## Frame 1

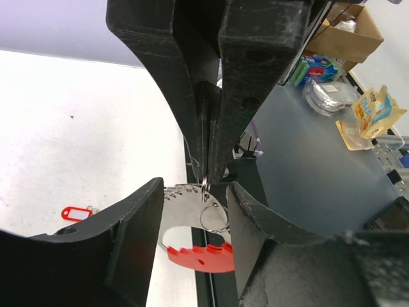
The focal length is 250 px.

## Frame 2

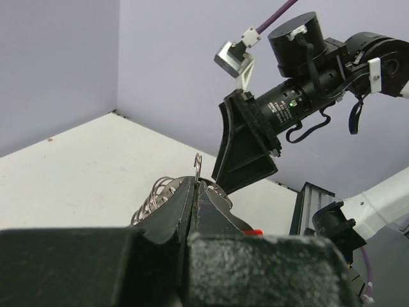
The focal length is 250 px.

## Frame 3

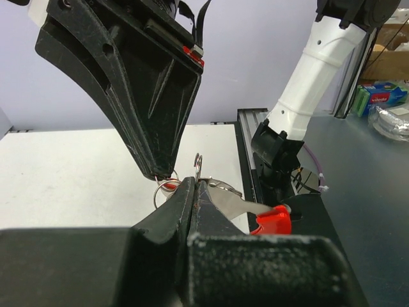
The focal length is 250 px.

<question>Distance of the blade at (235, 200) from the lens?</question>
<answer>about 162 mm</answer>
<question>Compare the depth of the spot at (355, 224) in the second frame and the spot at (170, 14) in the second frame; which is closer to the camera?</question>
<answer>the spot at (355, 224) in the second frame</answer>
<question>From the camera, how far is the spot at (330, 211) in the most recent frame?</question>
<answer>about 505 mm</answer>
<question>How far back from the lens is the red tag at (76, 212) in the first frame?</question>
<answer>about 402 mm</answer>
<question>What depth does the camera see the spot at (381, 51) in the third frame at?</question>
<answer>about 701 mm</answer>
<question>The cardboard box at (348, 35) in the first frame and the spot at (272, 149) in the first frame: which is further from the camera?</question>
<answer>the cardboard box at (348, 35) in the first frame</answer>
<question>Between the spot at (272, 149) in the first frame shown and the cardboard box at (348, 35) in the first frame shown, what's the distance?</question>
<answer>about 471 mm</answer>
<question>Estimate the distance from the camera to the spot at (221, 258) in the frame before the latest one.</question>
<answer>about 31 mm</answer>
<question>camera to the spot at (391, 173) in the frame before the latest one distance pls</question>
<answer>about 681 mm</answer>
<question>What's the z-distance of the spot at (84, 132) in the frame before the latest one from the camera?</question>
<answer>about 768 mm</answer>
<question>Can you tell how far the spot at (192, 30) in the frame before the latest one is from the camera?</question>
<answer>about 727 mm</answer>
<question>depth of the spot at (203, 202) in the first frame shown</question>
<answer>about 176 mm</answer>
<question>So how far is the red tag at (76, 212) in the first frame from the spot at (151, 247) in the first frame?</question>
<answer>about 338 mm</answer>
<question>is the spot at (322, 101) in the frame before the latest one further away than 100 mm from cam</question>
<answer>yes</answer>
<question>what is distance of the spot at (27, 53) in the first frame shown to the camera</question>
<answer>about 590 mm</answer>
